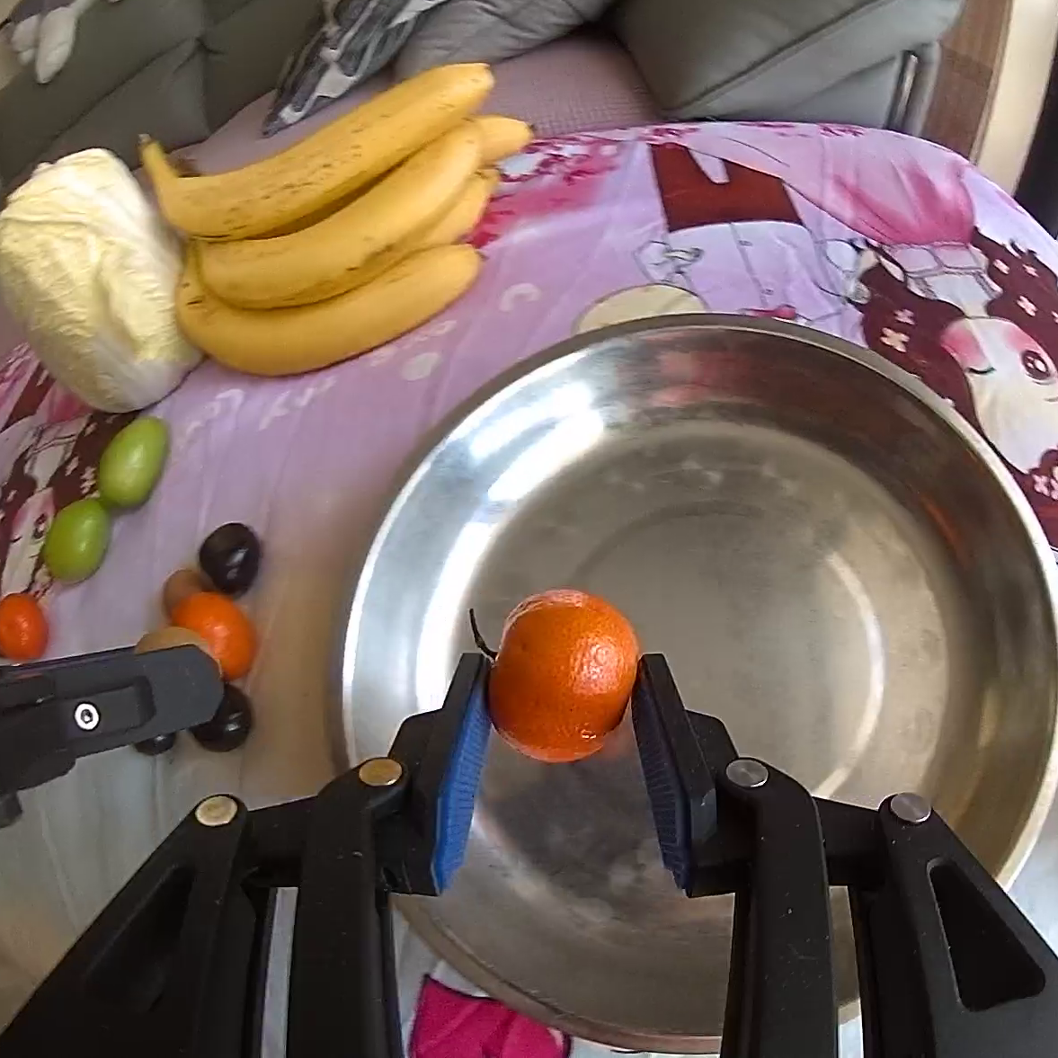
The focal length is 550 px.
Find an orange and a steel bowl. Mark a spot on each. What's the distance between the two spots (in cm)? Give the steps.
Orange: at (563, 674), depth ≈ 10.4 cm
Steel bowl: at (838, 569), depth ≈ 17.7 cm
Gap in the image plane ≈ 9.9 cm
Depth gap = 17.7 − 10.4 = 7.3 cm
Straight-line distance = √(gap in the image plane² + depth gap²) = √(9.9² + 7.3²) = 12.3 cm
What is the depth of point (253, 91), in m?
0.674
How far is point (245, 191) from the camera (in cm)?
19.9
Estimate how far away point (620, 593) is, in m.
0.187
